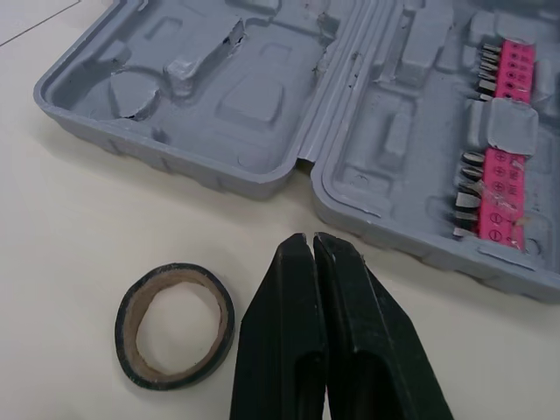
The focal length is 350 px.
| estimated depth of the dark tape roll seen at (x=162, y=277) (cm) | 13 |
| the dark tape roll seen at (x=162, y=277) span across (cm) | 4 |
